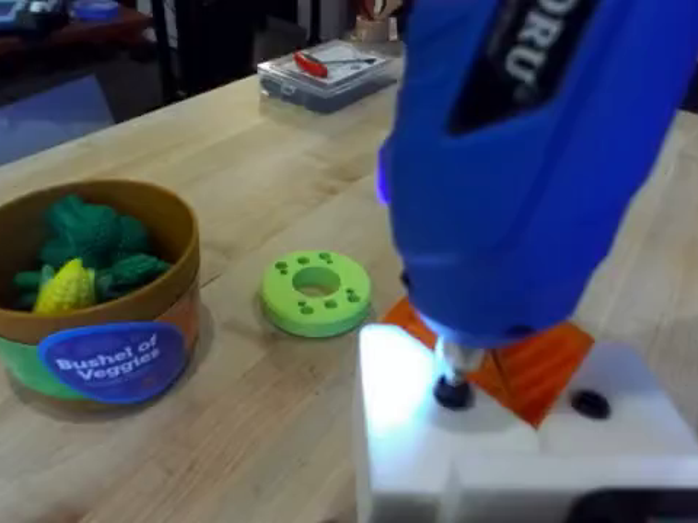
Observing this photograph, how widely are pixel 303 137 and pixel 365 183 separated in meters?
0.135

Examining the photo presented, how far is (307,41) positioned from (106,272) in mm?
2766

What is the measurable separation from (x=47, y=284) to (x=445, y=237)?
0.815 ft

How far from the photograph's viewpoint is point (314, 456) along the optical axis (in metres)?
0.317

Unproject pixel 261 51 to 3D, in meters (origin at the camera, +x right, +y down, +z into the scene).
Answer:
(-0.433, -1.032, 2.601)

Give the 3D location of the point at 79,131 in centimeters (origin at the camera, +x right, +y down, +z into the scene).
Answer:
(-79.6, -38.4, 154.6)

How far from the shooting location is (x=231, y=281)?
44.1 cm

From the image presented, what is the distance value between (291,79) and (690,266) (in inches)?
20.79

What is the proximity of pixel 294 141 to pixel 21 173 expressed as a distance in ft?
1.000

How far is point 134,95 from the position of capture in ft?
9.276

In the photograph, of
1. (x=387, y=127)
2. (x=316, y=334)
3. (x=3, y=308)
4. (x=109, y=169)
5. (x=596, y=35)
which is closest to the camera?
(x=596, y=35)

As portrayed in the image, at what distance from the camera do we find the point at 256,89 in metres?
0.794

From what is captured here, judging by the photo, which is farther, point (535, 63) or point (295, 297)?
point (295, 297)

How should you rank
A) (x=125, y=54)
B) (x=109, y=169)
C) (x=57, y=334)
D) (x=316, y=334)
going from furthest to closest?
(x=125, y=54) → (x=109, y=169) → (x=316, y=334) → (x=57, y=334)

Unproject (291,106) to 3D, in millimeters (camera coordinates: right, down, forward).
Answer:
(-81, -218, 746)

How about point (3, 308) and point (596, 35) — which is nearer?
point (596, 35)

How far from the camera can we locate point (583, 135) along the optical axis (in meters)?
0.095

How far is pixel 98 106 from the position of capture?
1.575 metres

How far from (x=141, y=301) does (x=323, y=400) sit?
13.8cm

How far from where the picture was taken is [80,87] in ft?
4.984

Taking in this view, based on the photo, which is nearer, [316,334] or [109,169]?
[316,334]

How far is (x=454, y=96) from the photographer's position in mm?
105

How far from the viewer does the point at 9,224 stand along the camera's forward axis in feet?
1.098
